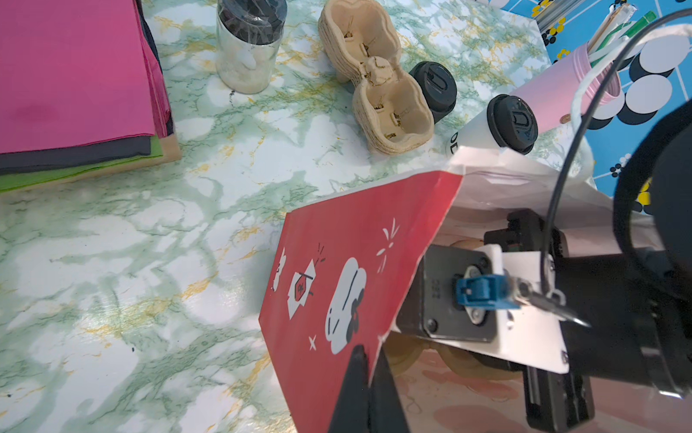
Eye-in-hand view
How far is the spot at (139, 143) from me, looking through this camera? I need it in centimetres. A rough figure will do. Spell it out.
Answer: Twenty-five centimetres
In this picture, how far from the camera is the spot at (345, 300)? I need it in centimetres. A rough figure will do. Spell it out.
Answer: Twelve centimetres
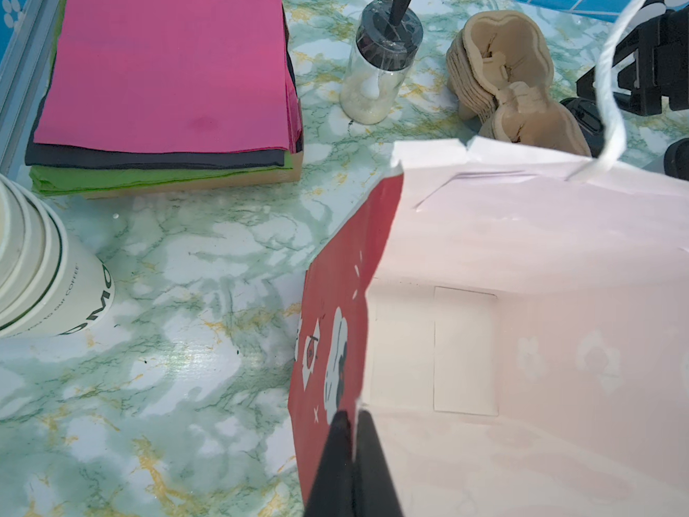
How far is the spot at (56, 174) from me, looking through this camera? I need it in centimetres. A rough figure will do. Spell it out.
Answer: Twenty-seven centimetres
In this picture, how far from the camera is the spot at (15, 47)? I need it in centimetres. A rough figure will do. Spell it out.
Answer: Forty centimetres
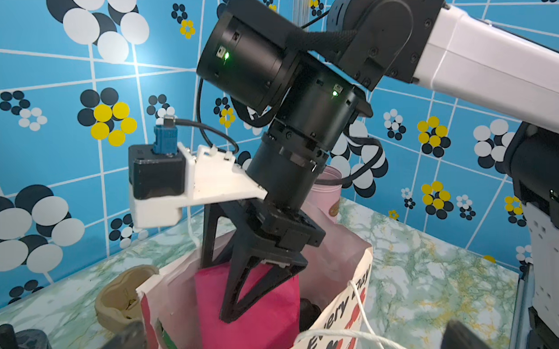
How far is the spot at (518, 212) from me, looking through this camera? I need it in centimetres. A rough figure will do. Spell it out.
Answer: Sixty-nine centimetres
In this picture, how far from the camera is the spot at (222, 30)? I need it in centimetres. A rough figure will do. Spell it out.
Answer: Twenty-one centimetres
